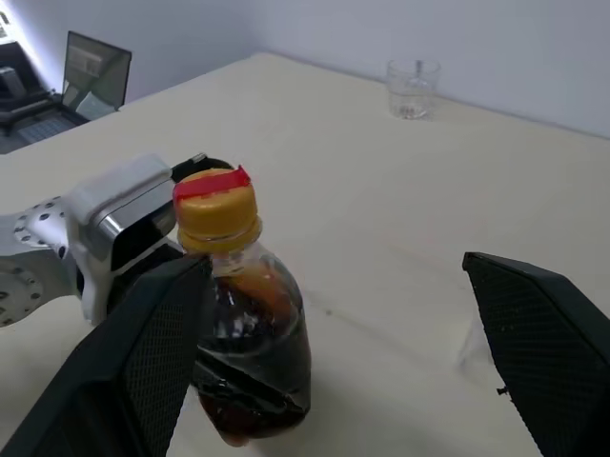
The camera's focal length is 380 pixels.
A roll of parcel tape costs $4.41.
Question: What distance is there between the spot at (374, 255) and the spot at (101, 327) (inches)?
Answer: 12.9

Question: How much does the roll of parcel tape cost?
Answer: The roll of parcel tape costs $4.41.

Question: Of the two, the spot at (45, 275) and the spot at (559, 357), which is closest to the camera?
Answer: spot at (559, 357)

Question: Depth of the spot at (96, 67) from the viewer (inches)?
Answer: 36.5

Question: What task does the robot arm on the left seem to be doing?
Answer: Gripping or handling a bottle

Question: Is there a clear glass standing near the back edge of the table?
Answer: Yes, there is

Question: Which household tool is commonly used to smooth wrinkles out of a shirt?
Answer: An iron

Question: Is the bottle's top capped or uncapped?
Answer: Capped

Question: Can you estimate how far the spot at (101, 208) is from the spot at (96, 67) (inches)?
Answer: 38.4

